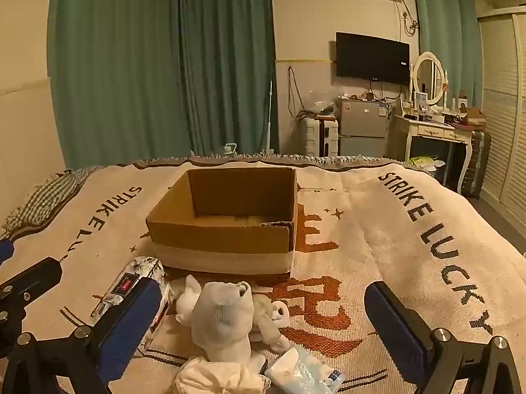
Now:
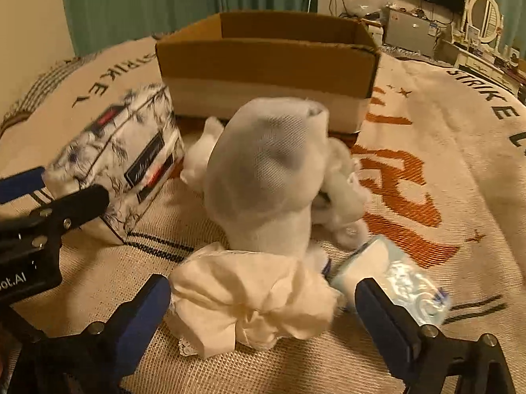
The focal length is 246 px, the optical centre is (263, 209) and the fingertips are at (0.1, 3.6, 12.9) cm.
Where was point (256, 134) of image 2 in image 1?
[213, 311]
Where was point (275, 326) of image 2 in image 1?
out of view
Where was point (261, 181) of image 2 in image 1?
[218, 332]
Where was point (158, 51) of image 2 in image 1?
[148, 224]
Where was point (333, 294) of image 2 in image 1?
[261, 379]
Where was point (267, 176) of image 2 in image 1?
[221, 330]
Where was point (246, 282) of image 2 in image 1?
[217, 376]
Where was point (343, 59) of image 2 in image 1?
[268, 233]
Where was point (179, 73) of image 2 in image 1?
[164, 243]
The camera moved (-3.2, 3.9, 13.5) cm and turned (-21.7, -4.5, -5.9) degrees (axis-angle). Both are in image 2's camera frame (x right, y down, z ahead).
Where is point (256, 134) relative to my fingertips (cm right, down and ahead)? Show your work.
Same point in image 1: (213, 311)
Lens distortion: too large to triangulate
Estimated depth ≈ 11.1 cm
Right of the camera = (x − centre x) × depth ÷ focal length = (256 − 263) × 11.1 ÷ 246 = -0.3 cm
Down from the camera = (y − centre y) × depth ÷ focal length = (134 − 209) × 11.1 ÷ 246 = -3.4 cm
From the fingertips = (right, down, depth) − fingertips = (-0.3, -3.4, 11.1) − (0.1, 3.6, 12.9) = (-0.4, -7.0, -1.8) cm
If I closed now, would that point be between the fingertips? no
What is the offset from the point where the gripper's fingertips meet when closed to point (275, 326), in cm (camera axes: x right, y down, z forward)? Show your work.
Same point in image 1: out of view, so can't triangulate
Estimated depth ≈ 11.1 cm
Right of the camera ≈ 0.6 cm
Down from the camera ≈ 5.8 cm
From the fingertips = (right, down, depth) − fingertips = (0.6, 5.8, 11.1) − (0.1, 3.6, 12.9) = (0.5, 2.2, -1.8) cm
If I closed now, would that point be between the fingertips? maybe
